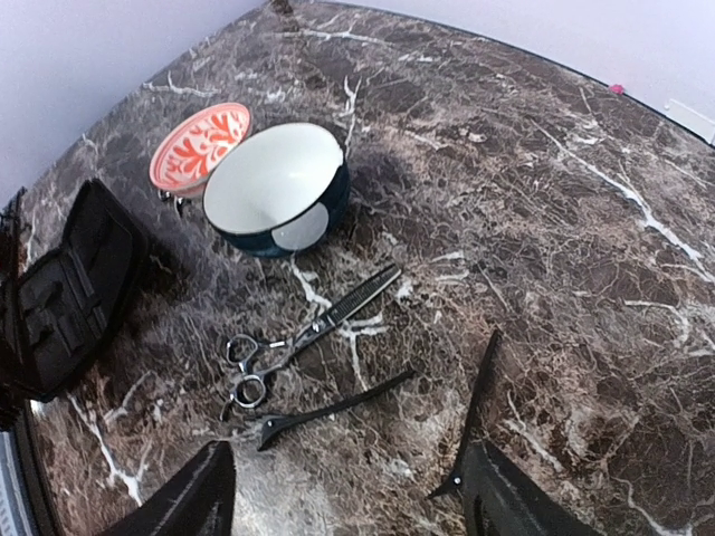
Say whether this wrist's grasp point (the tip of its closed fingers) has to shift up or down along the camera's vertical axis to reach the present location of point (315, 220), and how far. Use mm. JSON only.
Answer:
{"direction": "up", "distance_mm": 84}

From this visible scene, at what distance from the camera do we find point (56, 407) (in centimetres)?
29.7

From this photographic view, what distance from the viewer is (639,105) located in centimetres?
29.2

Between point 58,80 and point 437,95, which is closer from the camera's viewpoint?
point 437,95

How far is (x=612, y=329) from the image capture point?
209mm

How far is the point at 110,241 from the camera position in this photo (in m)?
0.333

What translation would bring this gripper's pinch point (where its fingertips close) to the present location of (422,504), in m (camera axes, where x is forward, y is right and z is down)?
(0.099, 0.044, 0.086)

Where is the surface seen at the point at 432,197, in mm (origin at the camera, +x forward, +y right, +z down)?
(301, 69, -58)

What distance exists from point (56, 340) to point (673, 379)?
54.2 cm

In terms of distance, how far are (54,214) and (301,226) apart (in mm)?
504

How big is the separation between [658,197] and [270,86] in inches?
18.14

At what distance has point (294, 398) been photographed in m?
0.248

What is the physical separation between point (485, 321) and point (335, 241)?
132 millimetres

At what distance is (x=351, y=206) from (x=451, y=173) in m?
0.090

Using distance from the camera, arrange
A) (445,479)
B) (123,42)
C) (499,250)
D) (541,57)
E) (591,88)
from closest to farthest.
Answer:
(445,479) < (499,250) < (591,88) < (541,57) < (123,42)

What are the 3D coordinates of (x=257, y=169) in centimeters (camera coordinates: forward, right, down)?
(30.7, -7.5, -8.3)

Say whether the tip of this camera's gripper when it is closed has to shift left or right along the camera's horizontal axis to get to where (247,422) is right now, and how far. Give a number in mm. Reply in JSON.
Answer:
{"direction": "left", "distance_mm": 70}

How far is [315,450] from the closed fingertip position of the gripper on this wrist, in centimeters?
14.9

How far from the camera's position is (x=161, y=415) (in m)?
0.265

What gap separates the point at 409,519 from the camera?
18.9 centimetres

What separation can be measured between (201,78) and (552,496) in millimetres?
689

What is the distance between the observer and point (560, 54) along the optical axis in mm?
367

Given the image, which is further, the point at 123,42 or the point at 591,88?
the point at 123,42

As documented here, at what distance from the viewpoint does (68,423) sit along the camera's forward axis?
0.283 m

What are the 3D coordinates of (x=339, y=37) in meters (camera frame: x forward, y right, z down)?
(0.494, -0.012, -0.341)

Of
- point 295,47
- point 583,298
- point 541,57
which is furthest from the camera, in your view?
point 295,47

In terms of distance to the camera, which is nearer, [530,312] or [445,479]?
[445,479]
